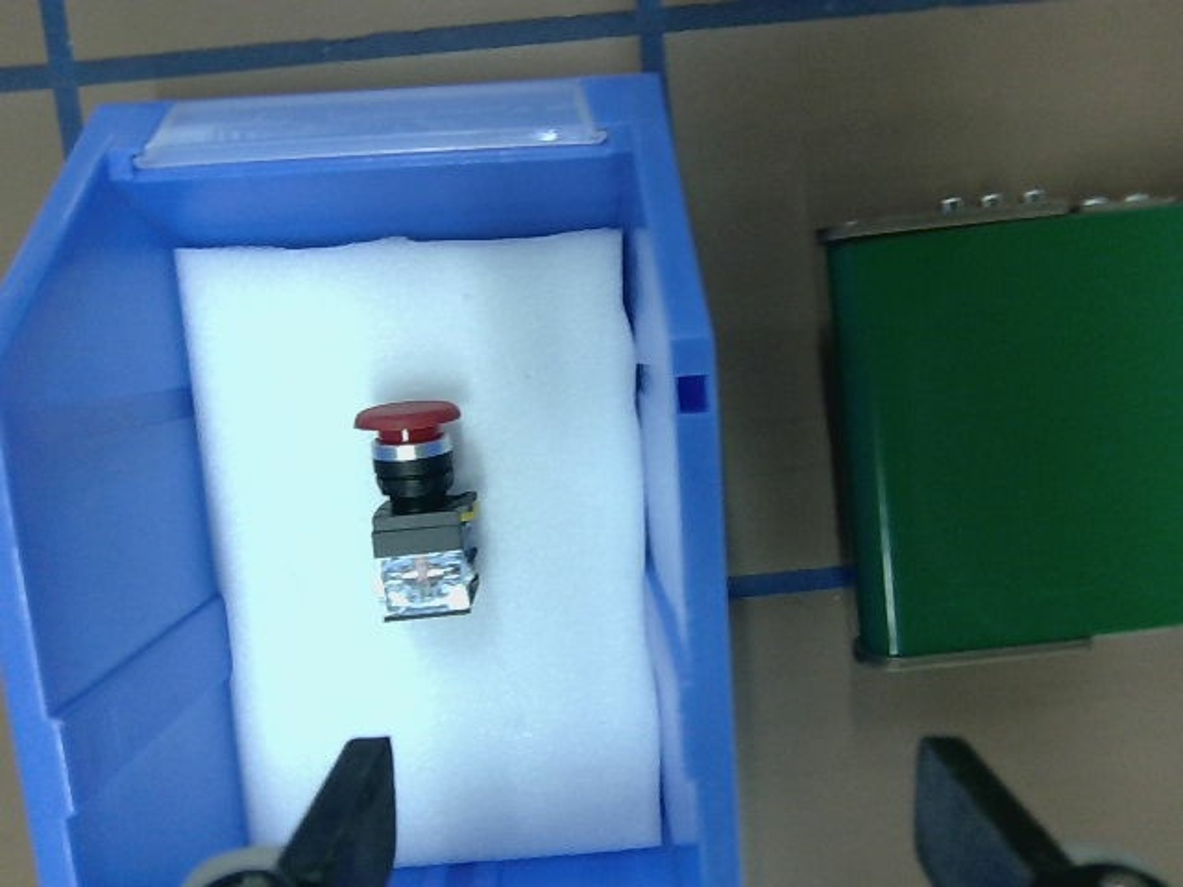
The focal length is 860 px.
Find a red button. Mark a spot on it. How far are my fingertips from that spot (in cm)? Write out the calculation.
Where the fingertips would meet: at (662, 754), depth ≈ 16.0 cm
Red button: at (409, 420), depth ≈ 30.0 cm
Ahead = object depth - fingertip depth = 30.0 - 16.0 = 14.0 cm
Right of the fingertips ≈ -7.8 cm
Down from the fingertips ≈ -6.7 cm
Distance = √(ahead² + right² + down²) = √(14.0² + (-7.8)² + (-6.7)²) = 17.4 cm
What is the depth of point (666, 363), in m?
0.236
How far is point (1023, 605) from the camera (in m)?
0.311
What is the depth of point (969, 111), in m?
0.351
